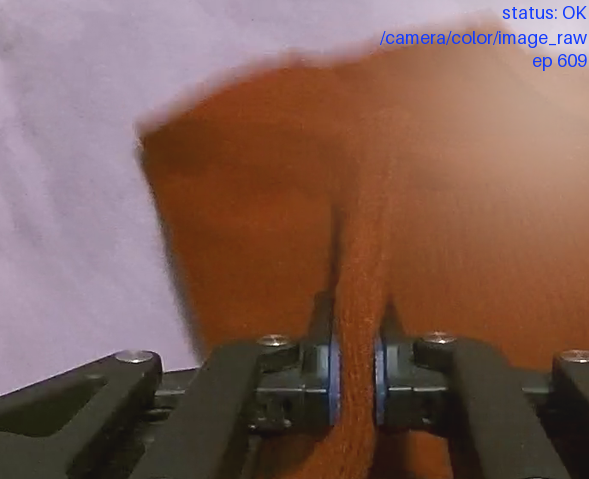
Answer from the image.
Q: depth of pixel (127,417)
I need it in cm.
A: approximately 8.7 centimetres
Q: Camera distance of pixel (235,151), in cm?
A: approximately 21.9 centimetres
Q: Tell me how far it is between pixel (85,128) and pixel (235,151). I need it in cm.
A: approximately 7.8 centimetres
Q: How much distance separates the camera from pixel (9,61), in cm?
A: approximately 28.0 centimetres
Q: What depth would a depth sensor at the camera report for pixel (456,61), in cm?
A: approximately 27.7 centimetres
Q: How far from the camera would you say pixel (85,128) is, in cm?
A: approximately 25.5 centimetres
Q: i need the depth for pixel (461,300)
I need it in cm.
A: approximately 17.8 centimetres
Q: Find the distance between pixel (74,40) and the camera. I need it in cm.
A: approximately 29.1 centimetres
